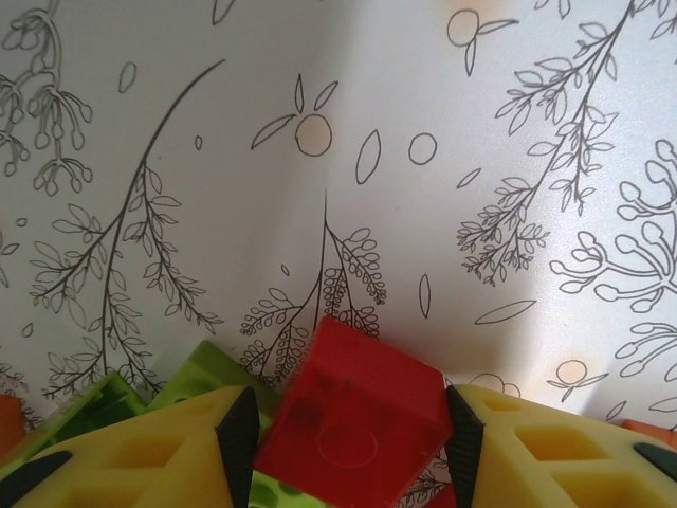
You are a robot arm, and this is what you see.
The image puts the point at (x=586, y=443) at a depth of 6.5 cm.
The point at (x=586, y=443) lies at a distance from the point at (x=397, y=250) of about 4.9 cm.
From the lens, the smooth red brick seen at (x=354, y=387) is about 8.0 cm away.
